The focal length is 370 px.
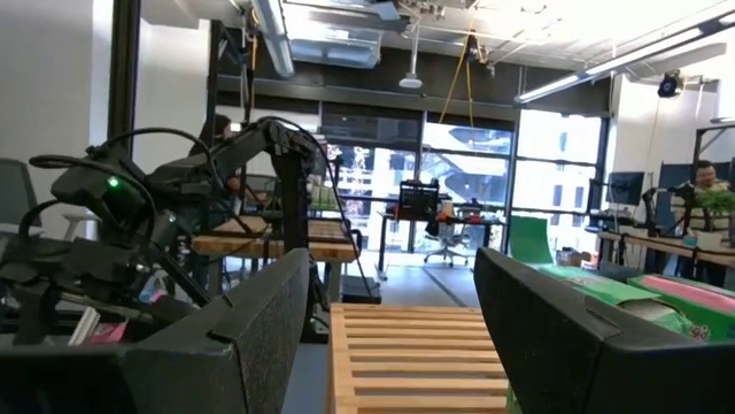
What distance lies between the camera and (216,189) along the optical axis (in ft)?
1.66

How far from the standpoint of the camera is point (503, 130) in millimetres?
4688

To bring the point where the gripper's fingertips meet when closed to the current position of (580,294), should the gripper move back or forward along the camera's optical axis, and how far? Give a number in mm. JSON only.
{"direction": "back", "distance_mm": 33}

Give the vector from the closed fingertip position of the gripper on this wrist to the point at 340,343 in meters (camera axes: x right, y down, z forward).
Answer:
(-0.036, 0.125, 0.276)

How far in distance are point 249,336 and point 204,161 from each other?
19.24 inches

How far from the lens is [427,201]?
4.22m

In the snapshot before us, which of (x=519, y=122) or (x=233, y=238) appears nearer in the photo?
(x=233, y=238)

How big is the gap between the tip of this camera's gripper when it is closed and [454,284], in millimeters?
4248

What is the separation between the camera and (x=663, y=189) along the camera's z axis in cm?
341.0

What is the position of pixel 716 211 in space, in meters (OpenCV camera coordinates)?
(2.633, 0.056, 2.774)

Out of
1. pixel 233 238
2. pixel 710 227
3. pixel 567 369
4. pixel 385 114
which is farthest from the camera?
pixel 385 114

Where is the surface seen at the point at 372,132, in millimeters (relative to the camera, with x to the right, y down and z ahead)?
(92, -870, 4605)

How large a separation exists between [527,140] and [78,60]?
470.4 cm

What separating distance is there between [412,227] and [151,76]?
10.424 ft

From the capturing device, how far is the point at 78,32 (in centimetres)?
299.3

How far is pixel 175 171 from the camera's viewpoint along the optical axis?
47.2 centimetres

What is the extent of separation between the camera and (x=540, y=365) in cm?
7.6

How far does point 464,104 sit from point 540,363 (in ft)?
16.01

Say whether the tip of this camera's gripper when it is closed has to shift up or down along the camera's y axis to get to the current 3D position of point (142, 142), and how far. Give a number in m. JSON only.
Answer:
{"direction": "up", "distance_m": 0.556}

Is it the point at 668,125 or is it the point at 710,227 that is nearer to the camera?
the point at 710,227

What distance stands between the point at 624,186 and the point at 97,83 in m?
5.05

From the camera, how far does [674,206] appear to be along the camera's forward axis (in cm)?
326.5

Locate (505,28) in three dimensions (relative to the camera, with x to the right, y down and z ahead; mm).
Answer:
(1454, -1810, 3835)

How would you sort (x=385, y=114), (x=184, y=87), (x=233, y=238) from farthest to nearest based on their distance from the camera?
(x=385, y=114), (x=184, y=87), (x=233, y=238)

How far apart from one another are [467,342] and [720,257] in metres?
3.02

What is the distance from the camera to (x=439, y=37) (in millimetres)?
4130
